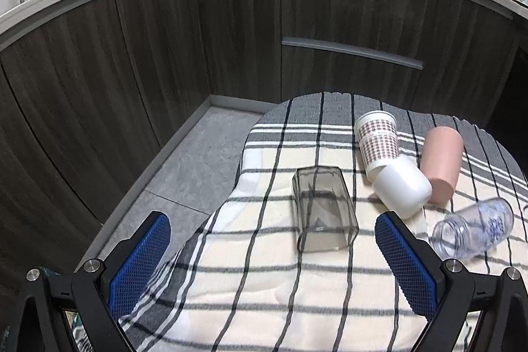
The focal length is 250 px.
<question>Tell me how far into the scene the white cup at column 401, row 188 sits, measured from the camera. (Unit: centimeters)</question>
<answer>It's roughly 28.2 cm from the lens.</answer>
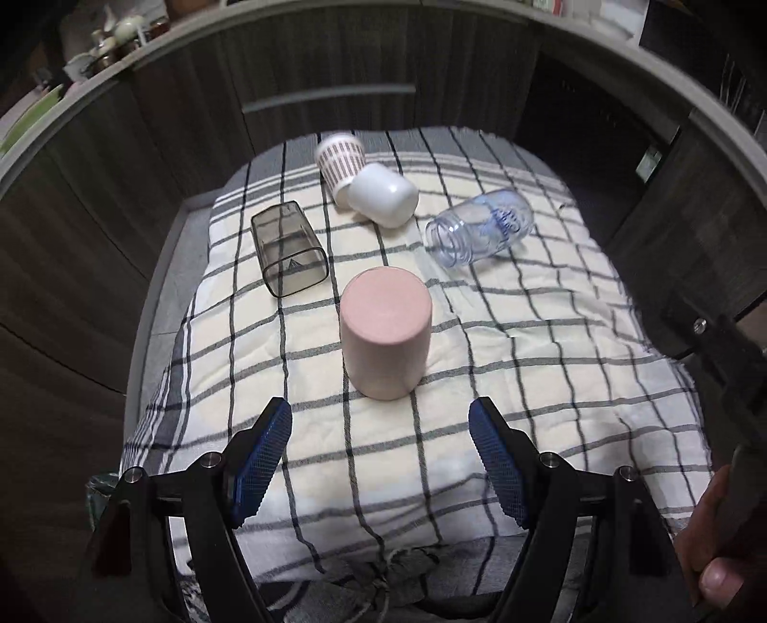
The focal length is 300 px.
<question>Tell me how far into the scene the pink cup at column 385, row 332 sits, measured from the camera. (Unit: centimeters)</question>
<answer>It's roughly 17.4 cm from the lens.</answer>
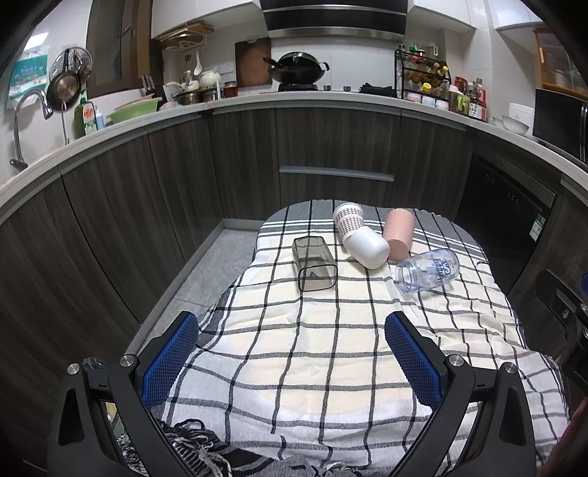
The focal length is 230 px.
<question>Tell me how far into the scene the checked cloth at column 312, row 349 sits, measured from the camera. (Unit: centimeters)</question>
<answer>It's roughly 29.7 cm from the lens.</answer>
